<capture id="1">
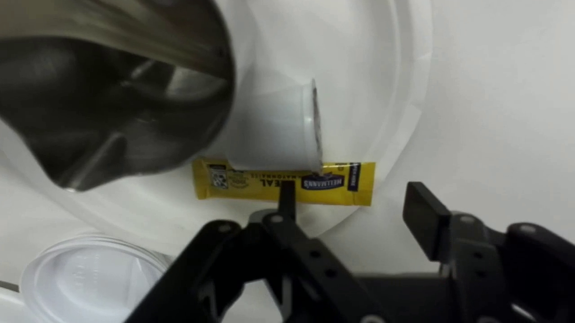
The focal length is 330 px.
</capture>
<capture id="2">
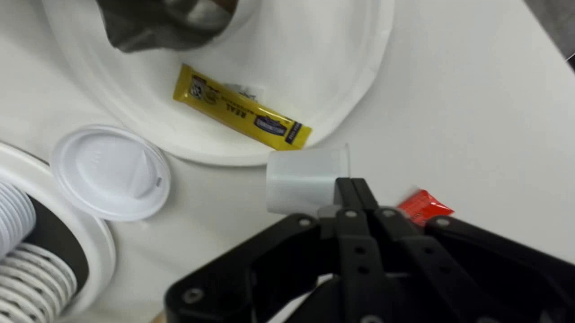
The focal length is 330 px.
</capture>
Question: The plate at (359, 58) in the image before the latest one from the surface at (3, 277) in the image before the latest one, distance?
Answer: ~267 millimeters

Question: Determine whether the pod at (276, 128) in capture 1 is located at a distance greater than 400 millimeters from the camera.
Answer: no

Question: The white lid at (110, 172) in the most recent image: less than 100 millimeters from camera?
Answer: no

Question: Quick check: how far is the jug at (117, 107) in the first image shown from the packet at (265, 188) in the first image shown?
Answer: ~95 millimeters

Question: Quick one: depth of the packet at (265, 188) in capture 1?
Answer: ~199 millimeters

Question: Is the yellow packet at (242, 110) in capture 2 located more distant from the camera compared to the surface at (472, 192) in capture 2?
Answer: no

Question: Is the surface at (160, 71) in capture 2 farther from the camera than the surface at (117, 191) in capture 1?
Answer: yes

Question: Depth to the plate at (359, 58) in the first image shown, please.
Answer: ~177 millimeters

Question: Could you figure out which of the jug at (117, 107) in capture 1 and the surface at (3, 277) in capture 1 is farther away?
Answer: the surface at (3, 277) in capture 1

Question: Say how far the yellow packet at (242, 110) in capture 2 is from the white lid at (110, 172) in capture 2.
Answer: ~131 millimeters

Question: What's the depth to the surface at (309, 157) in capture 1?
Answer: ~155 millimeters

